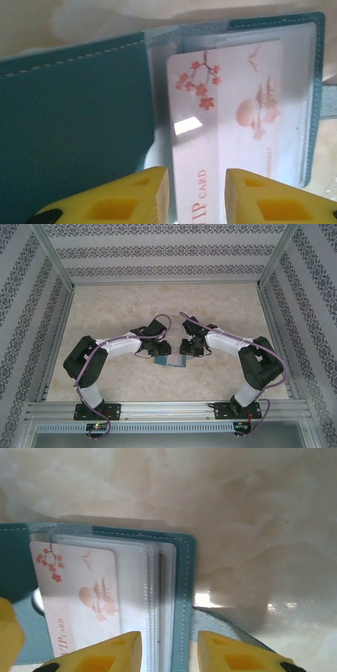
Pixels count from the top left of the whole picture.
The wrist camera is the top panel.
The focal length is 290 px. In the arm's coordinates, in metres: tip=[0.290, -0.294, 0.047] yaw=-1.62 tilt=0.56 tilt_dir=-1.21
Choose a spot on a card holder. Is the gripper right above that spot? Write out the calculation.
Card holder: pixel (62, 126)
Spot straight below the gripper: (174, 157)
Gap right in the image ≈ -0.038 m
Gap up in the image ≈ 0.023 m
Image right, in the arm's axes = (cos(yaw), sin(yaw)) = (cos(-1.62), sin(-1.62)) = (-0.049, -0.999)
Image up, in the arm's axes = (-sin(yaw), cos(yaw)) = (0.999, -0.049)
Move = gap right × image right + gap up × image up = -0.038 × (-0.049, -0.999) + 0.023 × (0.999, -0.049) = (0.025, 0.037) m
Goal = tip + move = (0.290, -0.294) + (0.025, 0.037) = (0.315, -0.257) m
Distance to move = √(0.025² + 0.037²) = 0.045 m
Lined up (within 0.02 m)? 0.045 ≥ 0.02, so no
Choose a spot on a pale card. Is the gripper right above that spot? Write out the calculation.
Pale card: pixel (228, 112)
Spot straight below the gripper: (174, 157)
Gap right in the image ≈ 0.024 m
Gap up in the image ≈ 0.014 m
Image right, in the arm's axes = (cos(yaw), sin(yaw)) = (cos(-1.62), sin(-1.62)) = (-0.049, -0.999)
Image up, in the arm's axes = (-sin(yaw), cos(yaw)) = (0.999, -0.049)
Move = gap right × image right + gap up × image up = 0.024 × (-0.049, -0.999) + 0.014 × (0.999, -0.049) = (0.013, -0.025) m
Goal = tip + move = (0.290, -0.294) + (0.013, -0.025) = (0.303, -0.319) m
Distance to move = √(0.013² + (-0.025)²) = 0.028 m
Lined up (within 0.02 m)? 0.028 ≥ 0.02, so no
